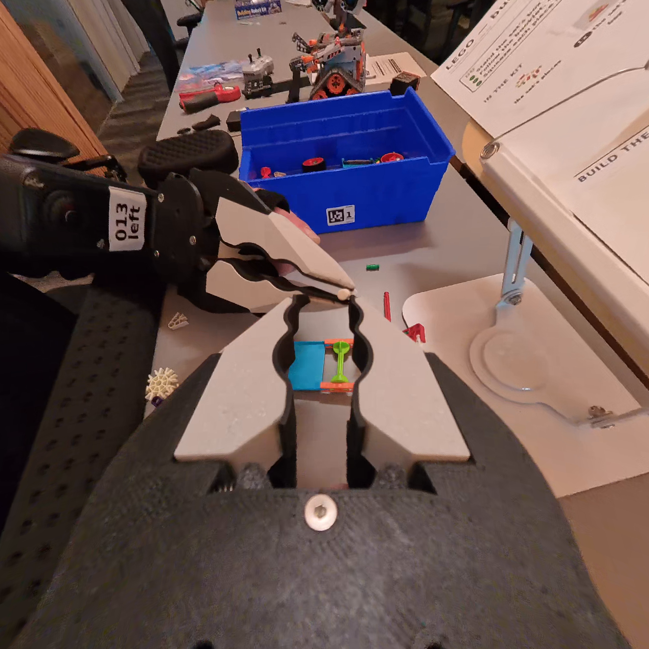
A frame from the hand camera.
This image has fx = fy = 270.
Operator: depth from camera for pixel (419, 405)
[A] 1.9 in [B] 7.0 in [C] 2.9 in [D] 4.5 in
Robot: C
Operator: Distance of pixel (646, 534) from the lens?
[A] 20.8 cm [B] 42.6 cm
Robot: A
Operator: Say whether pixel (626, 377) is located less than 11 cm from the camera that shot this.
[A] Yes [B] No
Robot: B
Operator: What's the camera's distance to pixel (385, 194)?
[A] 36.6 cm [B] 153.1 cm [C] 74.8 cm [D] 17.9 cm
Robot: A
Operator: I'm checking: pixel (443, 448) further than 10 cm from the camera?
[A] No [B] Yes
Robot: A
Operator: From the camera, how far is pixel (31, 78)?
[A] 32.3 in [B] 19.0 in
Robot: B
